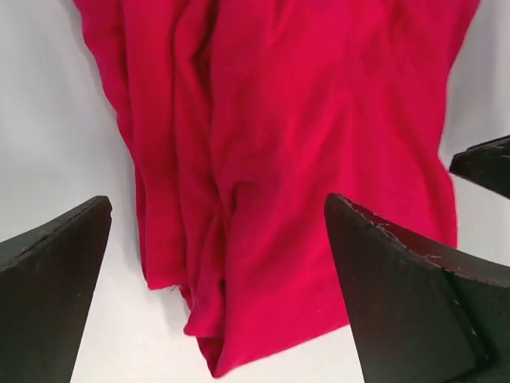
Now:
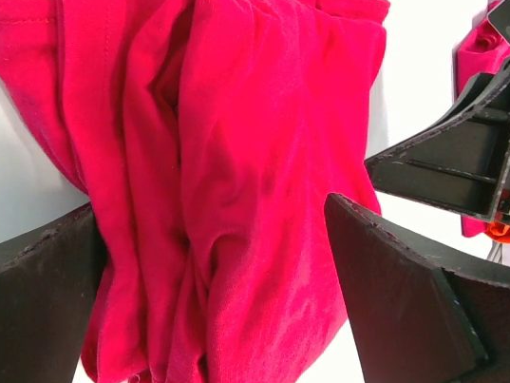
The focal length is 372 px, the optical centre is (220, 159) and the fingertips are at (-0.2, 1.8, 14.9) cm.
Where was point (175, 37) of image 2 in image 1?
[210, 18]
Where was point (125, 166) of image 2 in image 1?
[173, 121]
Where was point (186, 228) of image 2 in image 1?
[214, 175]
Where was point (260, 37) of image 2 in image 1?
[283, 16]
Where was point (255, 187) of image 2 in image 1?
[277, 148]
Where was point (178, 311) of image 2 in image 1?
[206, 240]
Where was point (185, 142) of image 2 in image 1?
[215, 106]
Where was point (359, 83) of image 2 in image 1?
[432, 53]
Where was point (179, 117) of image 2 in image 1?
[211, 84]
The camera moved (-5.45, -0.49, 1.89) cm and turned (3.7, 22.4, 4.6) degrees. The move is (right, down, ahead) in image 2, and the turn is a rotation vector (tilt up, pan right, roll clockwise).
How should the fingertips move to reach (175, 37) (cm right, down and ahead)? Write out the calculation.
In image 1: (210, 18)
Lens distortion: small
With the camera's turn undone = (210, 18) rotated by (-3.7, -22.4, -4.6) degrees = (45, 40)
Disparity in x = 45 - 175 = -130 px
Pixels from centre = 45 - 220 = -175 px
Depth = (focal length × move right - pixels from centre × move ahead) / disparity = (372 × (-5.45) - (-175) × 1.89) / (-130) = (-2027.4 - (-330.75)) / (-130) = -1696.65 / (-130) = 13.1 cm
Right of the camera = (x - centre x) × depth / focal length = (175 - 220) × 13.1 / 372 = -1.6 cm
Down from the camera = (y - centre y) × depth / focal length = (37 - 159) × 13.1 / 372 = -4.3 cm
From the fingertips = (right, down, depth) - fingertips = (-1.6, -4.3, 13.1) - (-0.2, 1.8, 14.9) = (-1.4, -6.1, -1.8) cm
Would closing now pinch that exact spot? no
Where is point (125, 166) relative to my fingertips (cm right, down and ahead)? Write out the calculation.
In image 1: (173, 121)
Lens distortion: small
With the camera's turn undone = (173, 121) rotated by (-3.7, -22.4, -4.6) degrees = (7, 153)
Disparity in x = 7 - 125 = -118 px
Pixels from centre = 7 - 220 = -213 px
Depth = (focal length × move right - pixels from centre × move ahead) / disparity = (372 × (-5.45) - (-213) × 1.89) / (-118) = (-2027.4 - (-402.57)) / (-118) = -1624.83 / (-118) = 13.8 cm
Right of the camera = (x - centre x) × depth / focal length = (125 - 220) × 13.8 / 372 = -3.5 cm
Down from the camera = (y - centre y) × depth / focal length = (166 - 159) × 13.8 / 372 = 0.3 cm
From the fingertips = (right, down, depth) - fingertips = (-3.5, 0.3, 13.8) - (-0.2, 1.8, 14.9) = (-3.3, -1.5, -1.1) cm
Would closing now pinch that exact spot? no
